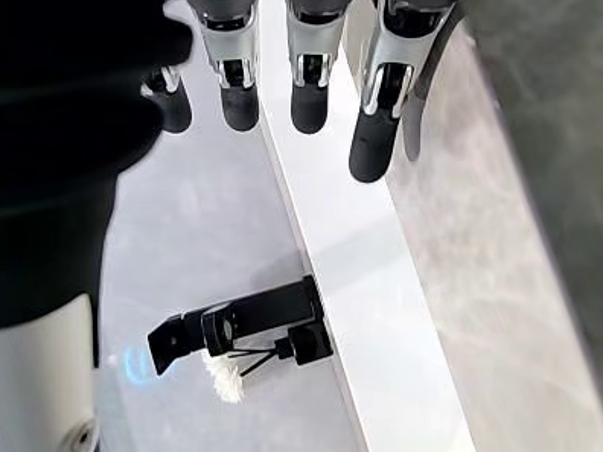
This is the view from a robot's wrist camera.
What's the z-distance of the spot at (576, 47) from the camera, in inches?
It's roughly 4.4 inches from the lens.

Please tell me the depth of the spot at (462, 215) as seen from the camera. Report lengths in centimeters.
Approximately 13.7 centimeters.

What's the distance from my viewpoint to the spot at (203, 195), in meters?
Roughly 0.565 meters.

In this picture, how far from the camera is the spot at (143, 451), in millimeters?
Estimated at 527 millimeters.

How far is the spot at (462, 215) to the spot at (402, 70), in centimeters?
Somewhere around 4.3 centimeters.

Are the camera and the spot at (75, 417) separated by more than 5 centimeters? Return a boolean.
True

